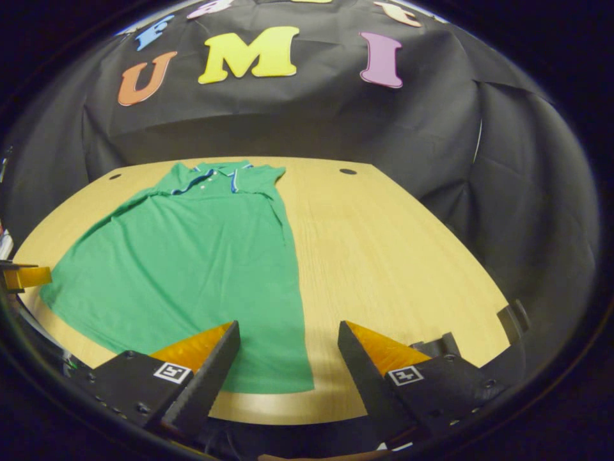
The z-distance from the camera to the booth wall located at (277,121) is 588 millimeters.
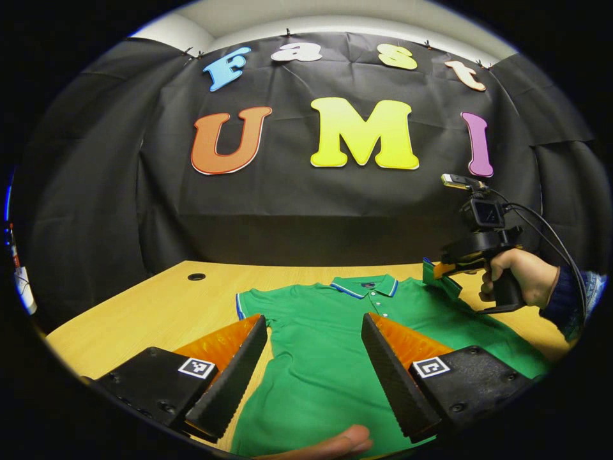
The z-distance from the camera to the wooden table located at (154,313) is 272 millimeters.
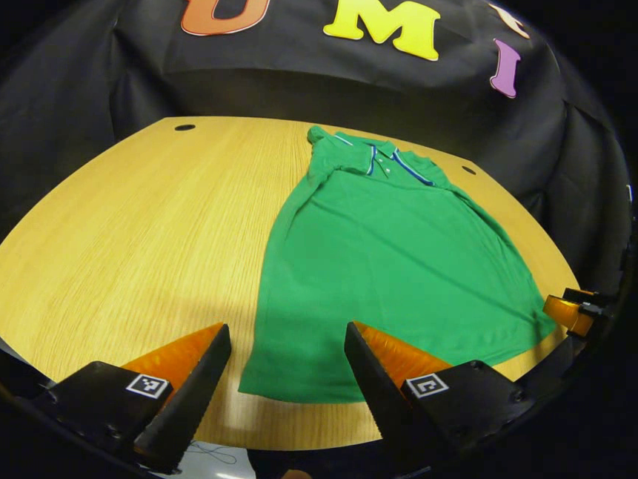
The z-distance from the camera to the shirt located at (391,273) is 225 millimeters.
